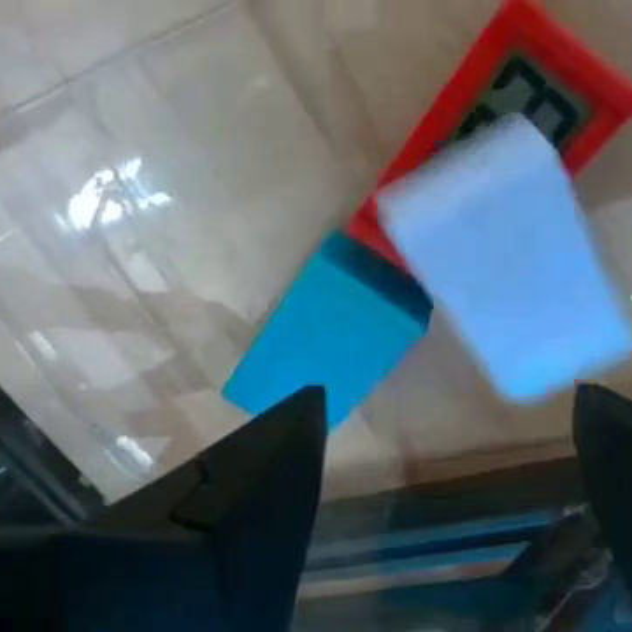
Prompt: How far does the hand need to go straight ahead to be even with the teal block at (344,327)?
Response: 44 mm

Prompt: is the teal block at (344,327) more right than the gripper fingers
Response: no

